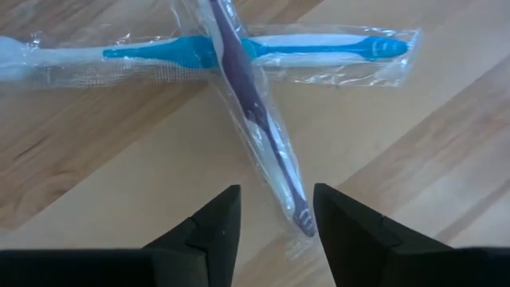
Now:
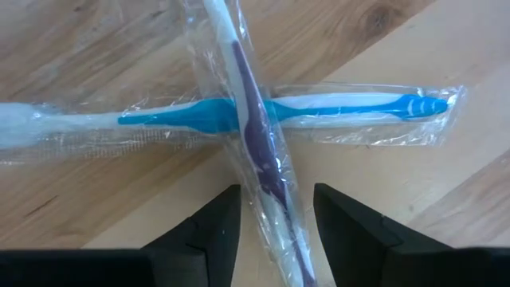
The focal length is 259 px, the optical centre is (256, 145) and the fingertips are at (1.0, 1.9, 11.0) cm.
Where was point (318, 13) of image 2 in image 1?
out of view
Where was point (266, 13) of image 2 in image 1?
out of view
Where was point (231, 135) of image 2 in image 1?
[214, 71]
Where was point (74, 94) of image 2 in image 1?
[57, 30]
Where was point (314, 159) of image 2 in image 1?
[289, 97]
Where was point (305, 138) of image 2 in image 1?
[280, 77]
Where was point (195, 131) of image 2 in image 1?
[178, 66]
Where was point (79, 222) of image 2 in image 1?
[71, 161]
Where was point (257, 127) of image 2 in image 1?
[235, 61]
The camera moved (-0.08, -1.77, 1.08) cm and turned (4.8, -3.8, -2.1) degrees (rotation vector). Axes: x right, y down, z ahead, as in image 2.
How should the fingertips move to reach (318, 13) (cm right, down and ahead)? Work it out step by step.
Same point in image 1: out of view, so can't triangulate
Depth by eye: about 10.0 cm
Right of the camera = (x - centre x) * depth / focal length = (318 - 256) * 10.0 / 259 = 2.4 cm
Down from the camera = (y - centre y) * depth / focal length = (13 - 145) * 10.0 / 259 = -5.1 cm
Offset = (right, down, depth) - fingertips = (2.4, -5.1, 10.0) - (1.0, 1.9, 11.0) = (1.4, -7.0, -1.0) cm
Is that point where the fingertips would close? no
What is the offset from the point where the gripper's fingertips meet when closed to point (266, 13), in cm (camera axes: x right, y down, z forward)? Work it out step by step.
Same point in image 1: out of view, so can't triangulate
Depth by eye: about 9.6 cm
Right of the camera = (x - centre x) * depth / focal length = (266 - 256) * 9.6 / 259 = 0.4 cm
Down from the camera = (y - centre y) * depth / focal length = (13 - 145) * 9.6 / 259 = -4.9 cm
Offset = (right, down, depth) - fingertips = (0.4, -4.9, 9.6) - (1.0, 1.9, 11.0) = (-0.6, -6.8, -1.4) cm
Is that point where the fingertips would close? no
